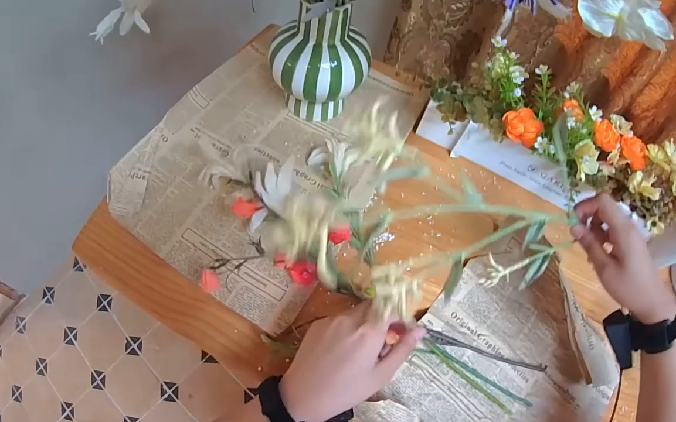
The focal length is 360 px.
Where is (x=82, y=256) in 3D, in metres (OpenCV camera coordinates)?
(-0.376, 0.070, 0.427)

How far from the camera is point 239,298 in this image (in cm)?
42.1

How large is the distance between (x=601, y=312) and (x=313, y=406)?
52.4 cm

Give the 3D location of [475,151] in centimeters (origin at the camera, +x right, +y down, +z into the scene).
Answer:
(22.3, -9.6, 55.0)

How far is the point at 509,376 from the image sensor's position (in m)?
0.412

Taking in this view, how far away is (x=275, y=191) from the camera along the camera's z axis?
439 millimetres

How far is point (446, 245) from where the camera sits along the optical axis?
19.52 inches

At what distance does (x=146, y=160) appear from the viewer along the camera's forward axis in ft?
1.567

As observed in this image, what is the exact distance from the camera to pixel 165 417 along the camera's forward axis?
3.166ft

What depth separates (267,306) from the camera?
0.421 metres

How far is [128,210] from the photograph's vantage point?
0.454 metres

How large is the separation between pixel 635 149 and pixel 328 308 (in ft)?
1.746

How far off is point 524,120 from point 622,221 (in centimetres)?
24.0

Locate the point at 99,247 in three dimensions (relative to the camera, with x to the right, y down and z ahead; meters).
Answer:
(-0.337, 0.054, 0.423)

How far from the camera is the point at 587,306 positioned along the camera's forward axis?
0.494m

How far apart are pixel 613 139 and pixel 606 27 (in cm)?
30.5

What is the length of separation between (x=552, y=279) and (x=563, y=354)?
0.119 metres
